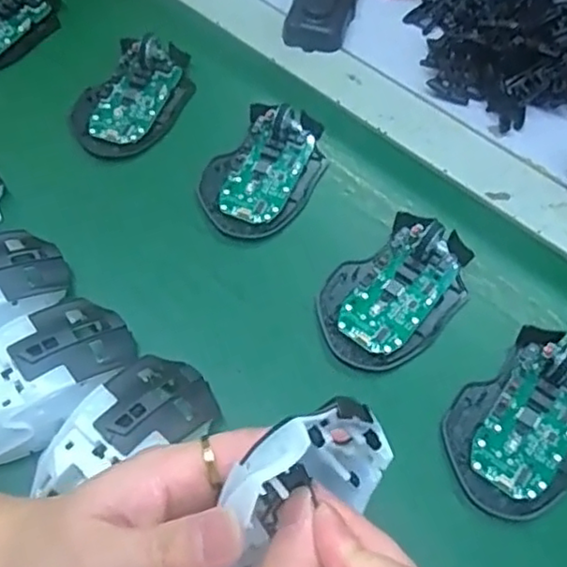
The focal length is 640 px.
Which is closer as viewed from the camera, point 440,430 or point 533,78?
point 440,430

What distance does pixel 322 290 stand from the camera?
0.422m

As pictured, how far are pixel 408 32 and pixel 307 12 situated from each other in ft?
0.294

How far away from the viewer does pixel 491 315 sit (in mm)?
419

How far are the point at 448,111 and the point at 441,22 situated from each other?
0.322 ft

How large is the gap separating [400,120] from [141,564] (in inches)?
14.93

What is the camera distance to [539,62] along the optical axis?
19.66 inches

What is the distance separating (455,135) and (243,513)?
0.356 m

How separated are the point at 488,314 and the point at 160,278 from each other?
0.715 feet

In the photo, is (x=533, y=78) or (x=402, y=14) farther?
(x=402, y=14)

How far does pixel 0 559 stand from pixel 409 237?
297 millimetres

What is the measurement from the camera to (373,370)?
39.6 cm

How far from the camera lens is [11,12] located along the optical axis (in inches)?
21.09

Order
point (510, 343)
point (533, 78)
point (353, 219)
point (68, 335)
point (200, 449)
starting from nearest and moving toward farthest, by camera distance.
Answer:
point (200, 449), point (68, 335), point (510, 343), point (353, 219), point (533, 78)

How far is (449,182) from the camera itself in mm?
473

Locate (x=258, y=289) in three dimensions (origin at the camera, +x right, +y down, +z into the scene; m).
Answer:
(-0.017, 0.004, 0.430)

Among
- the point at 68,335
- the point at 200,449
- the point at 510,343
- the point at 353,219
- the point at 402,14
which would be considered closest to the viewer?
the point at 200,449

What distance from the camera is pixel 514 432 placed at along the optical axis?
0.370m

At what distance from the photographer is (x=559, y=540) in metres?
0.345

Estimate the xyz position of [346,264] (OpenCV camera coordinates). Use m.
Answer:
(0.042, -0.013, 0.431)

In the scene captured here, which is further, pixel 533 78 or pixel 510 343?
pixel 533 78

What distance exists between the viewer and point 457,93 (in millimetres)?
512

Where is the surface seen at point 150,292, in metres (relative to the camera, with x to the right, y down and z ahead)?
(-0.089, 0.006, 0.430)
